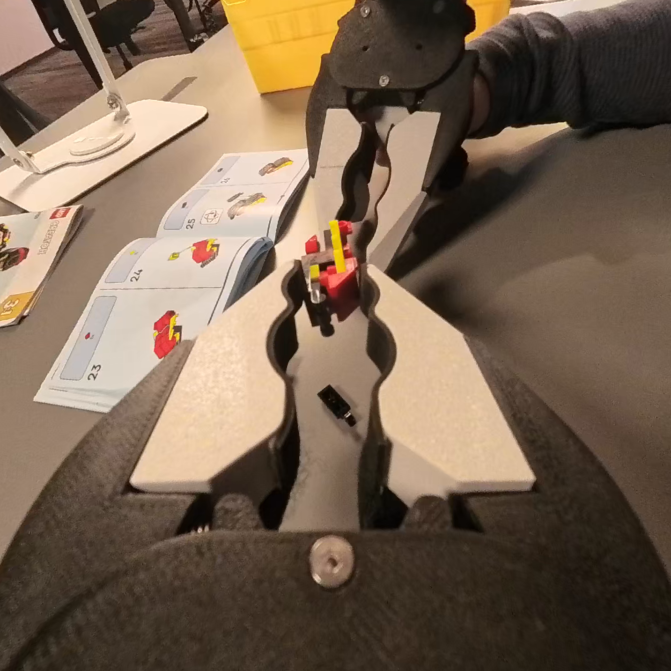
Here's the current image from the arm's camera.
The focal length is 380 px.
Estimate depth: the grey table at pixel (568, 342).
around 18.3 centimetres
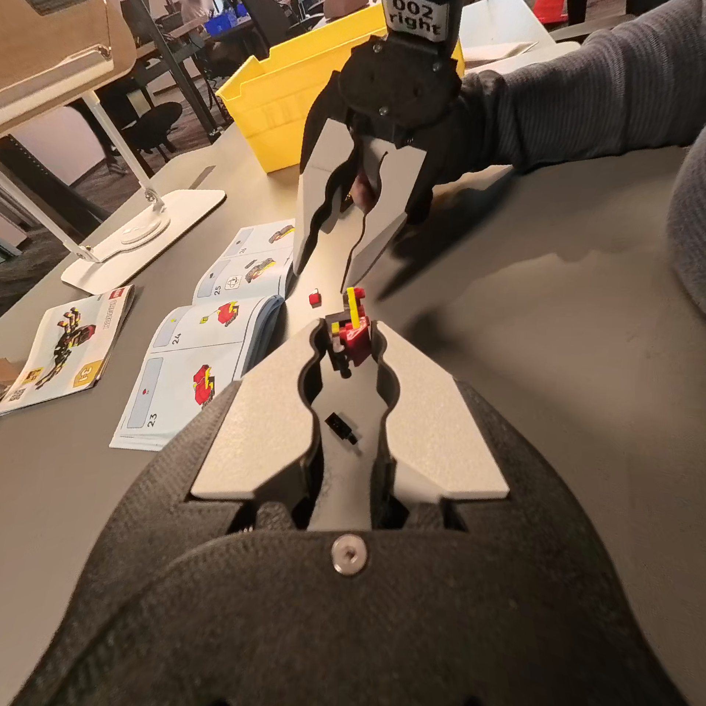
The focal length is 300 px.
Estimate depth: the spot at pixel (503, 43).
around 57.4 centimetres
